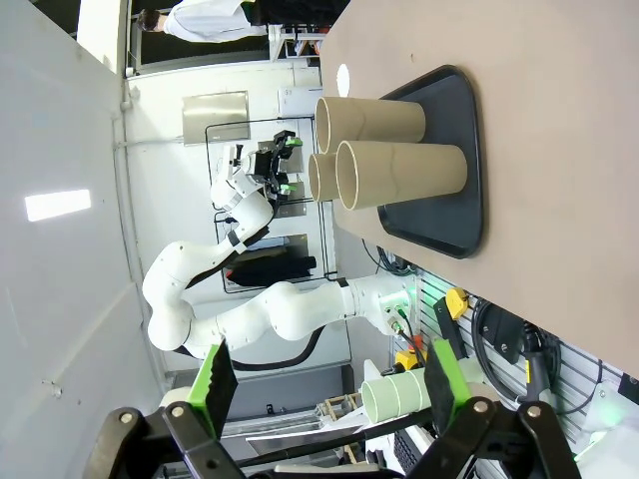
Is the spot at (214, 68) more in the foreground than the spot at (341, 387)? yep
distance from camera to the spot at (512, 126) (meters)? 0.34m
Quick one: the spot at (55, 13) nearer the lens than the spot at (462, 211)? nope
